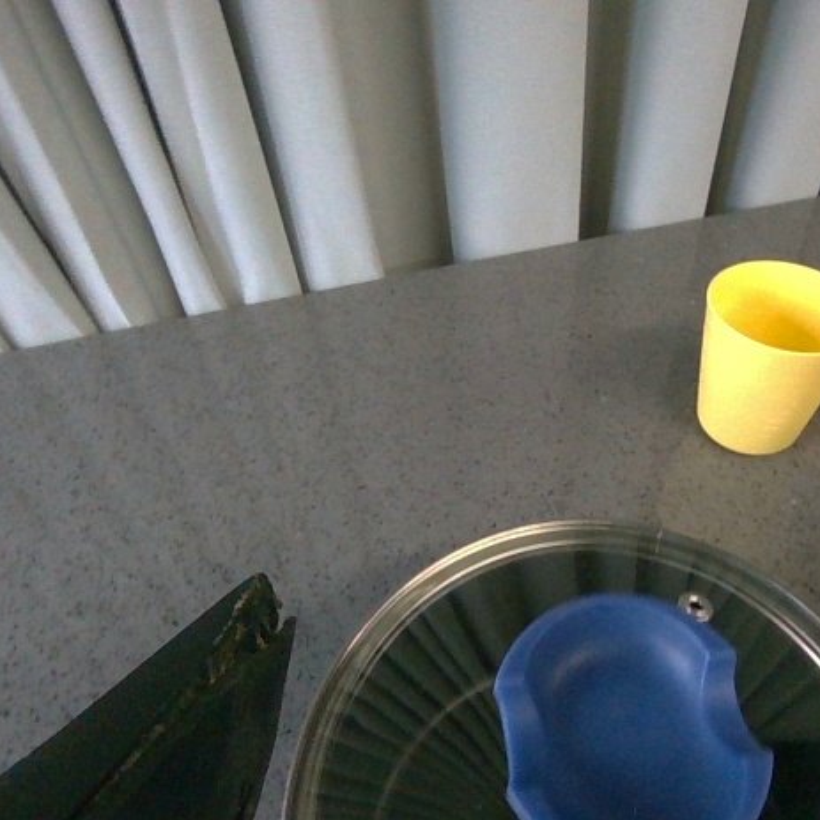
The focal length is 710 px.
Am I, at my fingertips, closer than 3 cm to the blue knob at (631, 727)? -> no
